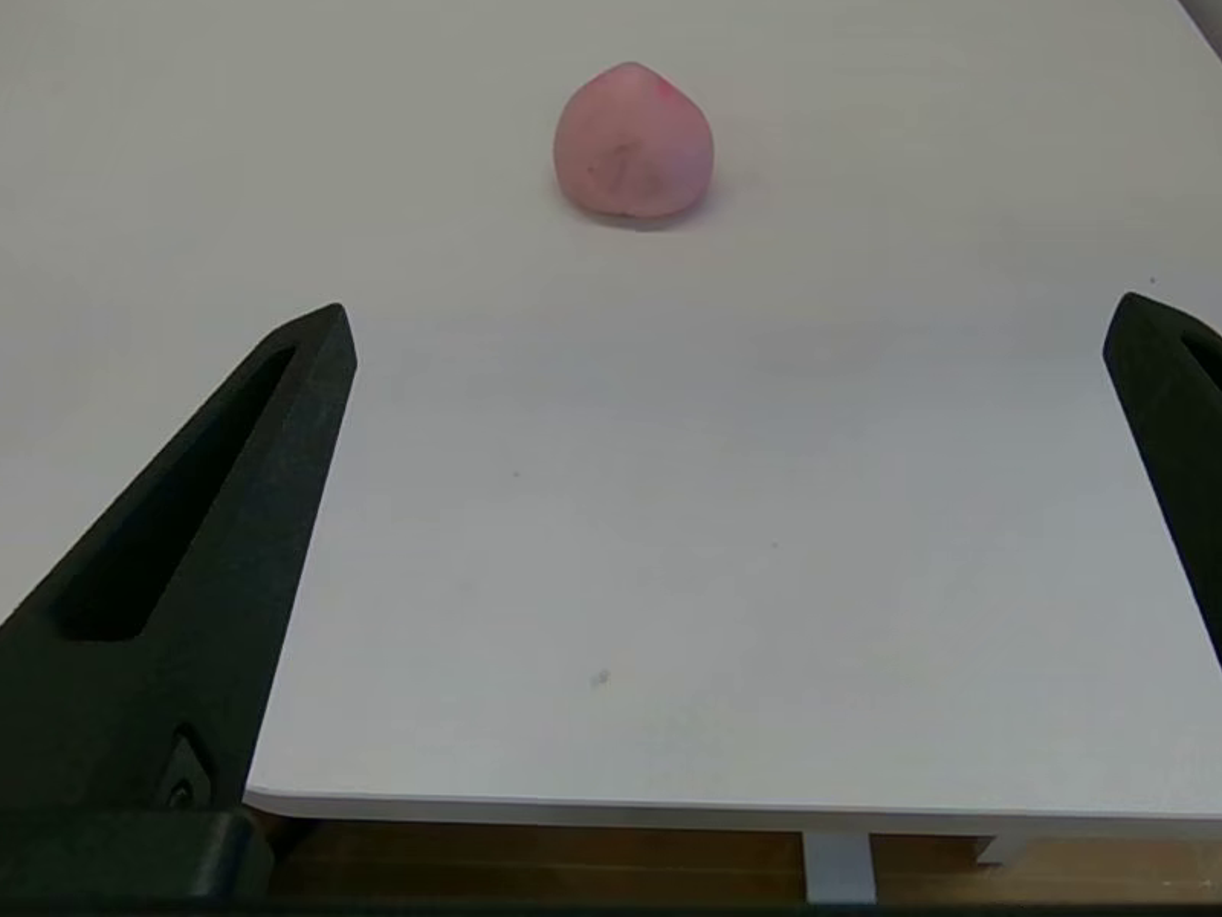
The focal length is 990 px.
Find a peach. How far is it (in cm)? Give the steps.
Pixel: (633, 141)
Endpoints: (553, 145), (714, 145)
Size in the image = 714 − 553 = 161 px
Real size ≈ 6.3 cm
Distance = focal length × real size ÷ size in the image = 990 × 6.3 ÷ 161 = 38.7 cm
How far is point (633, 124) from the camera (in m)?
0.371
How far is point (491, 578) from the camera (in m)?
0.279
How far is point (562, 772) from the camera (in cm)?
24.0
